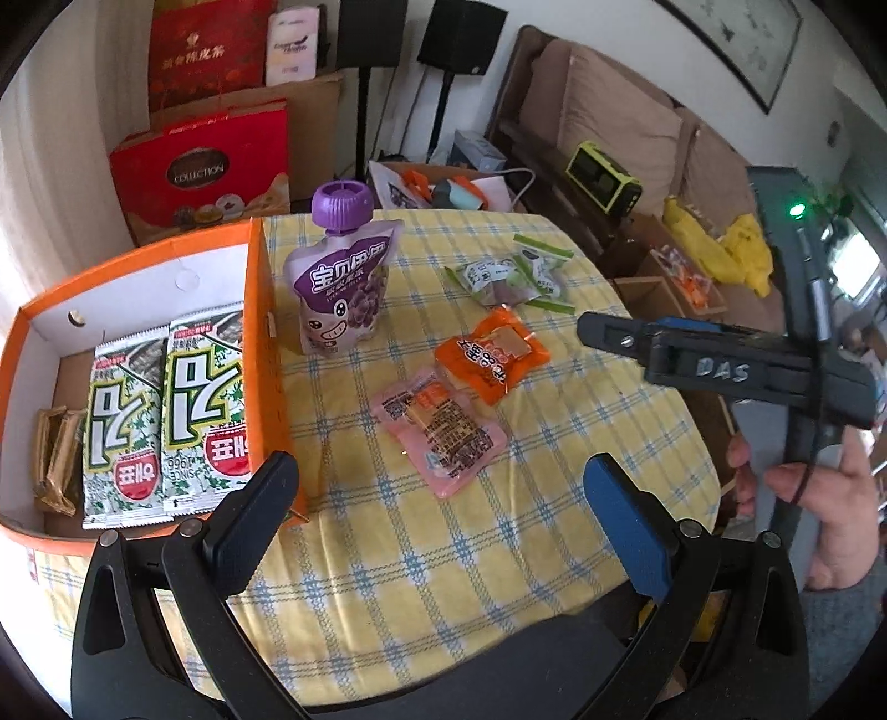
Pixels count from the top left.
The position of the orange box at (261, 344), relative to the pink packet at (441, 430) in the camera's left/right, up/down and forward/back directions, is 8.4 cm left, 5.2 cm up and 6.6 cm back.
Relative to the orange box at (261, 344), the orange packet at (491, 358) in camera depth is farther.
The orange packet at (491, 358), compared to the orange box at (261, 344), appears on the right side in the image.
